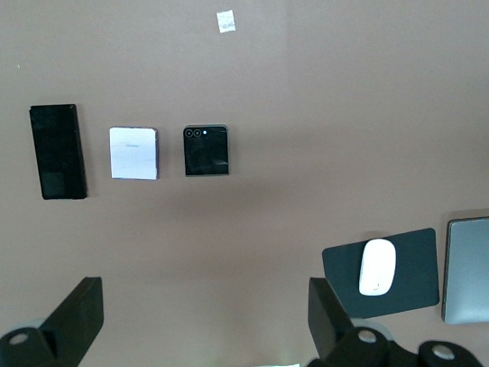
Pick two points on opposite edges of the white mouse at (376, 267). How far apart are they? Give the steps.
True span ≈ 6.1 cm
Edges: (361, 265), (395, 270)
Span in the image = sqrt((395 - 361)^2 + (270 - 265)^2) = 34 px
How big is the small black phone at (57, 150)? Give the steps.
True span ≈ 15.6 cm
Edges: (52, 105), (64, 198)
Span in the image = sqrt((64 - 52)^2 + (198 - 105)^2) = 94 px
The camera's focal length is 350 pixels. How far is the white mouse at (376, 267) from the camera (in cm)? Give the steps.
Distance = focal length * true span / span in the image = 350 * 6.1 / 34 = 62.8 cm
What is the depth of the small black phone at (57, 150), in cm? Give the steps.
Distance = focal length * true span / span in the image = 350 * 15.6 / 94 = 58.1 cm
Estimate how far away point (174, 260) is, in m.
0.63
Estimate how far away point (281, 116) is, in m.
0.57
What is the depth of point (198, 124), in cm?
56.9
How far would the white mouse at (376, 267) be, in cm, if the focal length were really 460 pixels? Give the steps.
Distance = focal length * true span / span in the image = 460 * 6.1 / 34 = 82.5 cm
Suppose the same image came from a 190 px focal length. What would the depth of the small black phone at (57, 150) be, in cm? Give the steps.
Distance = focal length * true span / span in the image = 190 * 15.6 / 94 = 31.5 cm
